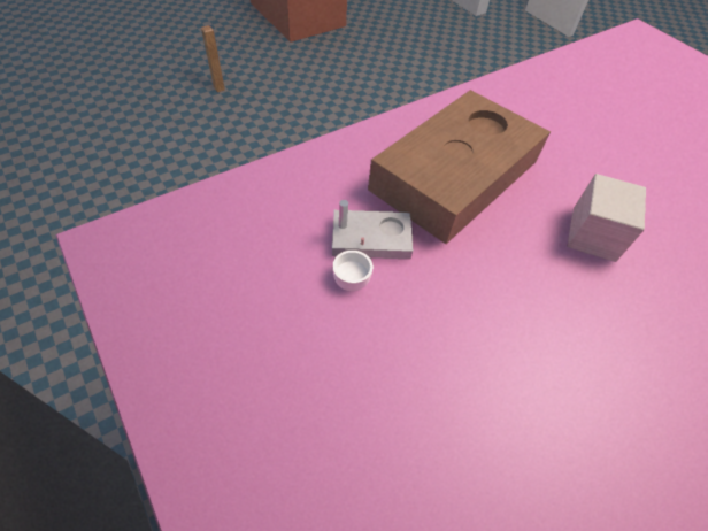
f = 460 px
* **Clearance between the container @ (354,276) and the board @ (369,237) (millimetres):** 6
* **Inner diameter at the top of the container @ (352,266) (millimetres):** 40
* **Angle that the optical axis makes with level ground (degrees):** 54
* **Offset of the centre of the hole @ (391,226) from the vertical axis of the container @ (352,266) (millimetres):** 81
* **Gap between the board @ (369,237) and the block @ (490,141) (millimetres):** 4
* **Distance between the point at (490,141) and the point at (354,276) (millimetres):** 262
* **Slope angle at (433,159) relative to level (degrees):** 0
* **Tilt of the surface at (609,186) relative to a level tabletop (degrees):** 0
